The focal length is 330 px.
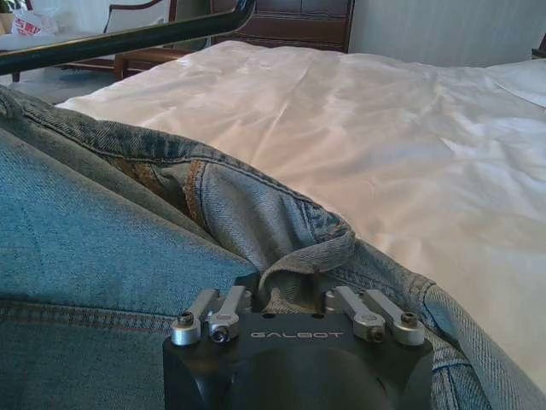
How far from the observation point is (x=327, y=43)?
2677 mm

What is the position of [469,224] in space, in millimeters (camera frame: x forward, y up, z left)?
(385, -20, -233)

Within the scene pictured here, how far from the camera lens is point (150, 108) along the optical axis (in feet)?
2.121

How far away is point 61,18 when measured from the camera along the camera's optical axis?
3.296m

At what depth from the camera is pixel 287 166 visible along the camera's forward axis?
48.6cm

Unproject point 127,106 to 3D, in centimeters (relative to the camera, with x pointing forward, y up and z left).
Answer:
(64.6, 19.6, 27.5)

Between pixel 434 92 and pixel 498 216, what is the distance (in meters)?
0.635

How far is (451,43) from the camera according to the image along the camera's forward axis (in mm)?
2943

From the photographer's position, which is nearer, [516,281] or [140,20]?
[516,281]

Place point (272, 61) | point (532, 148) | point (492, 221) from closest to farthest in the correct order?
point (492, 221) < point (532, 148) < point (272, 61)

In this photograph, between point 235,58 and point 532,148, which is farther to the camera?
point 235,58

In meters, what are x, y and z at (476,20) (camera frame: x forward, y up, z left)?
(2.823, 1.590, -1.773)

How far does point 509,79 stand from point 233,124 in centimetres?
97.3

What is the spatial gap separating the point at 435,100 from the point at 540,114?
0.714ft

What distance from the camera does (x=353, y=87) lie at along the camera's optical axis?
881 millimetres

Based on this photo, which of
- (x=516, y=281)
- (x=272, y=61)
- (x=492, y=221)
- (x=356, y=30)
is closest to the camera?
(x=516, y=281)

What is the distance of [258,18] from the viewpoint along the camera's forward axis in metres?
2.653

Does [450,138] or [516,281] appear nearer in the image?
[516,281]

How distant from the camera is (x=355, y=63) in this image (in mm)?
1155

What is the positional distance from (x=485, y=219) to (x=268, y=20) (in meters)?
2.761

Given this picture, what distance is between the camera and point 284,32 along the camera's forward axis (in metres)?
2.701

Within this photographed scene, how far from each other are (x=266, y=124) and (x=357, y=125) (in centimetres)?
15.9

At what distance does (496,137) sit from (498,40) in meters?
3.067
